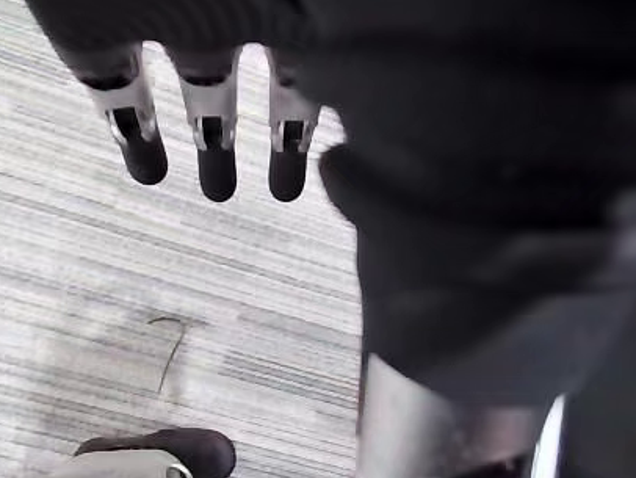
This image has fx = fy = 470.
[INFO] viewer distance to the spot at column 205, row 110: 6.1 in
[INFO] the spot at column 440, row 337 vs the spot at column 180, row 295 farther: the spot at column 180, row 295
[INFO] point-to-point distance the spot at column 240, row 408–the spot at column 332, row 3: 21.8 in
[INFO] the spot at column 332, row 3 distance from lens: 2.3 in
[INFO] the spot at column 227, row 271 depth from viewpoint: 23.8 in
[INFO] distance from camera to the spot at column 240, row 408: 21.7 in
